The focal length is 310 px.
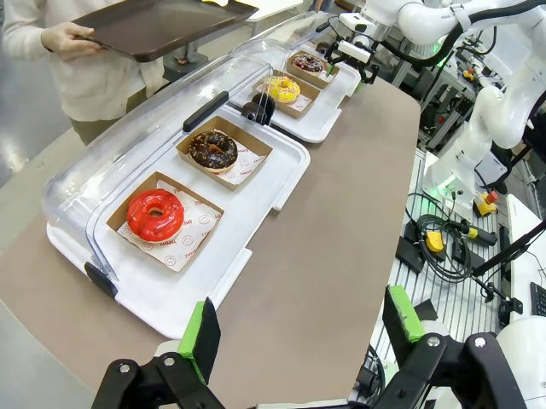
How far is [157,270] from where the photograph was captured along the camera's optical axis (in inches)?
17.11

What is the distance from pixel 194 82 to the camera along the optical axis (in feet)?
1.376

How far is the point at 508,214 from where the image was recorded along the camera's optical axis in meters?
0.966

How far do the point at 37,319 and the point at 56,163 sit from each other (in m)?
1.253

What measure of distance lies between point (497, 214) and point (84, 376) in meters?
1.370

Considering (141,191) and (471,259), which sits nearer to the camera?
(141,191)

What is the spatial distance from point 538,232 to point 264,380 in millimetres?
671

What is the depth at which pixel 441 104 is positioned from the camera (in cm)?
229.7

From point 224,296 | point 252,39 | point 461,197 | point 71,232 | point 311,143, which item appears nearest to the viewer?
point 71,232

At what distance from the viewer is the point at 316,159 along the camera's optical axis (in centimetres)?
66.9

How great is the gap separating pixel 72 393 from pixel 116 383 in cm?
108.2

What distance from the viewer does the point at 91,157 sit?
32.9cm

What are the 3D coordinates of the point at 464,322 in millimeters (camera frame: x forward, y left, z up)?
(716, -541, -321)

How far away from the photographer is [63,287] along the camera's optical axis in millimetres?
381

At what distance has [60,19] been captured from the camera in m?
0.426

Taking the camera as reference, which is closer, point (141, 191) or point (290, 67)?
point (141, 191)

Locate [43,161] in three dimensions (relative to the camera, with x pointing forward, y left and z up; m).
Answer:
(1.246, 1.160, 0.241)

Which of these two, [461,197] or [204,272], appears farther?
[461,197]

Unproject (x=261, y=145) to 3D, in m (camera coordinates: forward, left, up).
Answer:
(0.611, 0.023, 0.128)

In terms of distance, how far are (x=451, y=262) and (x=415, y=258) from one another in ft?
0.536

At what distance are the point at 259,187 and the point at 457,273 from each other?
628 millimetres

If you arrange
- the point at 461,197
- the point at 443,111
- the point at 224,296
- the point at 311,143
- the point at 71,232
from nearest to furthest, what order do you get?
the point at 71,232 < the point at 224,296 < the point at 311,143 < the point at 461,197 < the point at 443,111

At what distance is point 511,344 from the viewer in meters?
0.333
